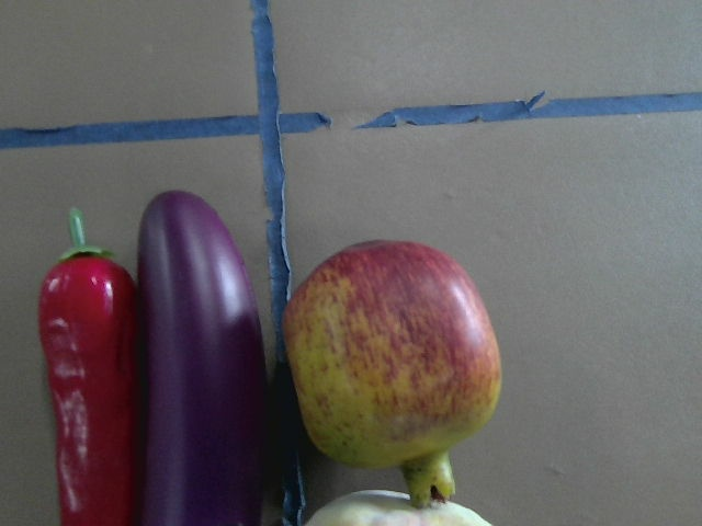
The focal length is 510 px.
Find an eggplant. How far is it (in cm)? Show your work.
Position in the image: (201, 323)
Opposite edges: (146, 359), (263, 357)
Apparent size = √((263 − 146)² + (359 − 357)²) = 117 px
Real size ≈ 4.1 cm
Depth = focal length × real size ÷ apparent size = 510 × 4.1 ÷ 117 = 17.9 cm
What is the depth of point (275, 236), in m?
0.226
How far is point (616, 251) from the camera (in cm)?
23.9
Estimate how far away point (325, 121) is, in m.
0.241
